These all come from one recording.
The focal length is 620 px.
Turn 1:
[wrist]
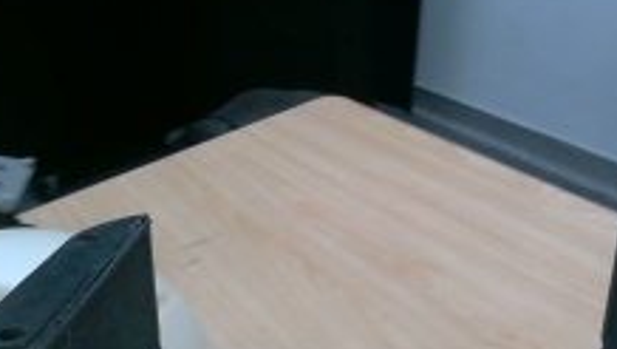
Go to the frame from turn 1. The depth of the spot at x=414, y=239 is 0.50 meters.
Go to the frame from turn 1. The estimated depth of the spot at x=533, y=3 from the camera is 1.54 meters.
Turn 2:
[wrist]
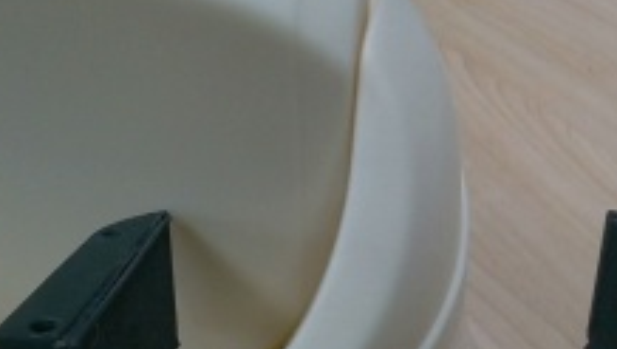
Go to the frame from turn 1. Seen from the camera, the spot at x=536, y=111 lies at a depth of 1.65 meters.
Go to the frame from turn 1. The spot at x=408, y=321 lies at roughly 0.42 meters from the camera.
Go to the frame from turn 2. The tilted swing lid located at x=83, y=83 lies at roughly 0.10 meters from the camera.
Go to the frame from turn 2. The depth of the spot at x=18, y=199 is 0.12 meters.
